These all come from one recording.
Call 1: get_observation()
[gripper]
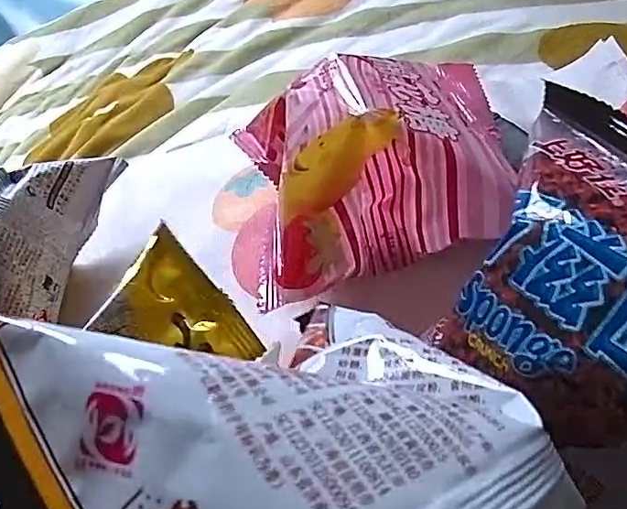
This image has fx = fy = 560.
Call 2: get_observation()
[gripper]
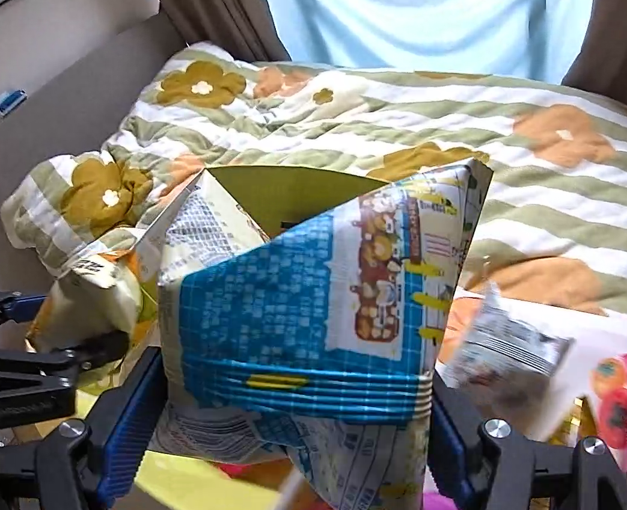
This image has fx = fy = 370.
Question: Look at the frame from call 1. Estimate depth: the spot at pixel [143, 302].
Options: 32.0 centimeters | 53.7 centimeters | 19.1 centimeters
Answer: 19.1 centimeters

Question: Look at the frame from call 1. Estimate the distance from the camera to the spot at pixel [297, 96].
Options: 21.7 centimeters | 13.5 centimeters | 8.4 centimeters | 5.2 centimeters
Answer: 21.7 centimeters

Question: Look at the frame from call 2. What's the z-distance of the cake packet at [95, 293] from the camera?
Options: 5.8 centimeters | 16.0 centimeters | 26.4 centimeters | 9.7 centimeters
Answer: 16.0 centimeters

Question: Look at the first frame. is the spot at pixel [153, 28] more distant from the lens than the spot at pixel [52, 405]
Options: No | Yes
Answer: Yes

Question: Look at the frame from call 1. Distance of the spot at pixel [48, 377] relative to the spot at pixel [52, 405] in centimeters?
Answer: 0.4 centimeters

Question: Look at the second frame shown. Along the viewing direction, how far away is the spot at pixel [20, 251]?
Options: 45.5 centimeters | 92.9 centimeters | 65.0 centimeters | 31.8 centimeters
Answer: 92.9 centimeters

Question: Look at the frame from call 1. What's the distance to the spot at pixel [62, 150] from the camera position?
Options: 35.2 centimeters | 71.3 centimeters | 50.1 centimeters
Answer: 71.3 centimeters

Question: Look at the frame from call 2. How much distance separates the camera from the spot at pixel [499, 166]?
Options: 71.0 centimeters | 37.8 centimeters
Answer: 71.0 centimeters

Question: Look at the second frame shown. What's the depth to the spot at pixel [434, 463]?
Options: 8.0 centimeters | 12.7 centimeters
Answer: 8.0 centimeters

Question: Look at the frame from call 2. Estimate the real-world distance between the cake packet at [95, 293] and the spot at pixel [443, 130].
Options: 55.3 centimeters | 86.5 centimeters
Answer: 86.5 centimeters

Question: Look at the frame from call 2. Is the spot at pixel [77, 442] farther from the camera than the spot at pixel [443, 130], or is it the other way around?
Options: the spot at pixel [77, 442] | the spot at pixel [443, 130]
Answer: the spot at pixel [443, 130]

